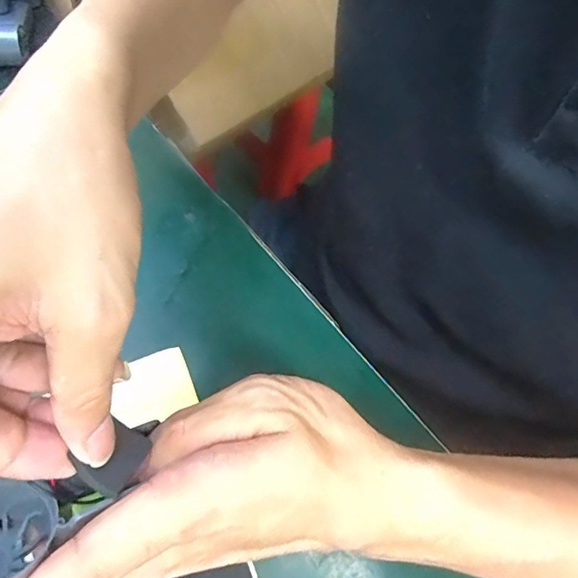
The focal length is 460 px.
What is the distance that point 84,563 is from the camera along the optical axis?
0.15 metres

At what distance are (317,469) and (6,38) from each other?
1.572ft

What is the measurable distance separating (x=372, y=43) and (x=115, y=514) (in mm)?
268

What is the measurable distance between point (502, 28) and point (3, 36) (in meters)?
0.44

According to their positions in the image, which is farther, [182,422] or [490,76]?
[490,76]

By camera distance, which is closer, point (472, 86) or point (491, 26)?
point (491, 26)

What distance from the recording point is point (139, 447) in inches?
7.32

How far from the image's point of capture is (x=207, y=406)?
19.3 cm

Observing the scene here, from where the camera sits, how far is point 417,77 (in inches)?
10.38

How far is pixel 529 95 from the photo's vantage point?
8.62 inches

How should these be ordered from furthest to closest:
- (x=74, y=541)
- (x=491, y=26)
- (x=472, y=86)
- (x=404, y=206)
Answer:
(x=404, y=206), (x=472, y=86), (x=491, y=26), (x=74, y=541)

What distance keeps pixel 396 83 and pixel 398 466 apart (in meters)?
0.21

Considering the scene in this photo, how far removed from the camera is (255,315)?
1.184 feet

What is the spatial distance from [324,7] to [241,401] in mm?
477

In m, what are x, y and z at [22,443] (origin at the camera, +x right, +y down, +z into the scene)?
(-0.090, 0.052, 0.154)

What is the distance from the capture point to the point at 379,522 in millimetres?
212

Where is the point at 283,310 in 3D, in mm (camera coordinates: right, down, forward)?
(-6, 15, 365)

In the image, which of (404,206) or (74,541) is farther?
(404,206)

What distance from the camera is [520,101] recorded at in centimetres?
22.5

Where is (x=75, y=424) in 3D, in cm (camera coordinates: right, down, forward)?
(-7.3, 4.5, 15.7)

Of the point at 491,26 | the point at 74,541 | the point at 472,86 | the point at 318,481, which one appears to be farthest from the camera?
the point at 472,86

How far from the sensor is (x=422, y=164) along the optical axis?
1.001ft

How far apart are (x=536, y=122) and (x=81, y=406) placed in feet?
0.75
